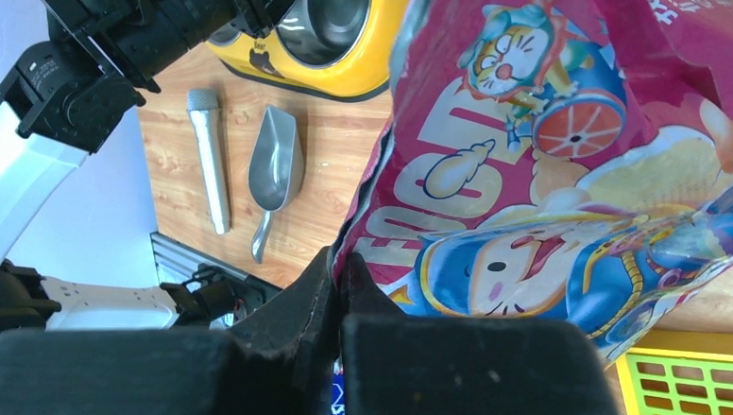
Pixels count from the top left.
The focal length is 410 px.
Estimate how far from the lens the point at (218,268) is. Tell me briefly.

The distance from the camera to the point at (218,268) is 29.3 inches.

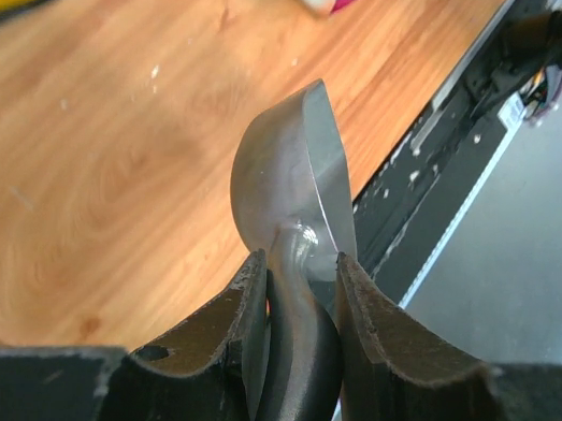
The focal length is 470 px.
Estimate how far from the lens the point at (555,81) is. Tell me briefly.

The distance from the camera to the point at (555,81) is 24.0 inches.

